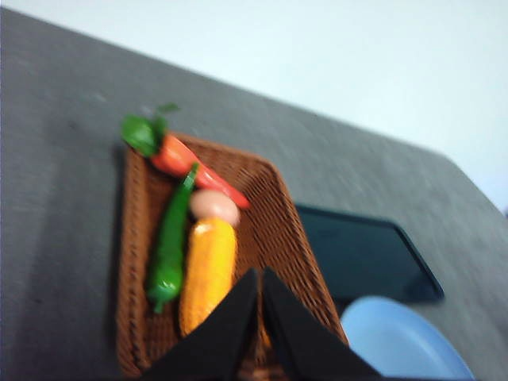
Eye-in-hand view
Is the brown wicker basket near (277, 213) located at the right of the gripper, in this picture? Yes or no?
yes
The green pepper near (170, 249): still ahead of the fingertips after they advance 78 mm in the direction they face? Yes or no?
yes
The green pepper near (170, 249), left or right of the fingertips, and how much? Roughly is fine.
I'd say 86 mm left.
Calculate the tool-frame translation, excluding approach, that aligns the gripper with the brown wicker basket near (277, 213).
The gripper should go 21 mm right and 114 mm down.
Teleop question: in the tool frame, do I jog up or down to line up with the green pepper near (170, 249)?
In the gripper's own frame, the vertical direction toward the green pepper near (170, 249) is down.
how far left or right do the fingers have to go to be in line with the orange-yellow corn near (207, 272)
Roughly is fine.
About 48 mm left.
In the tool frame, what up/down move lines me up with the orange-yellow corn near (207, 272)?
The up/down offset of the orange-yellow corn near (207, 272) from the tool axis, in gripper coordinates, is 112 mm down.
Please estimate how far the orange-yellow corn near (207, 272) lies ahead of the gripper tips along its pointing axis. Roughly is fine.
Still 174 mm.
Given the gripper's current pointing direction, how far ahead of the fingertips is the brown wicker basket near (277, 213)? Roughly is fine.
Roughly 308 mm ahead of the tips.
